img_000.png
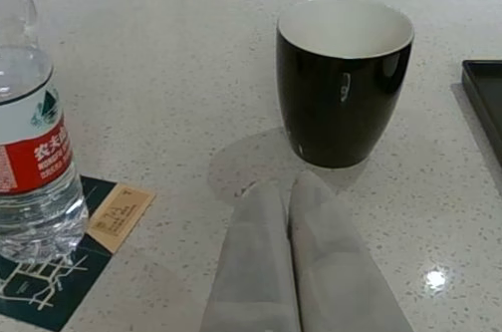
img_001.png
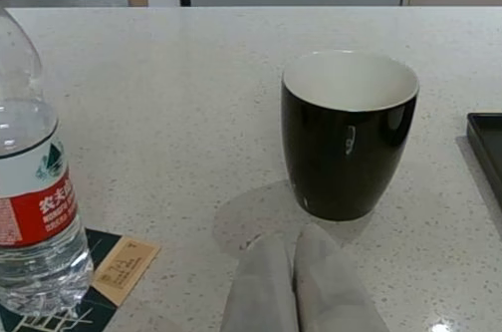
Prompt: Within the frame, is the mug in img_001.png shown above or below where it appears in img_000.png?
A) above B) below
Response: B) below

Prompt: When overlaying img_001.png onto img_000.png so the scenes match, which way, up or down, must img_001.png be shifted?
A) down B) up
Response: B) up

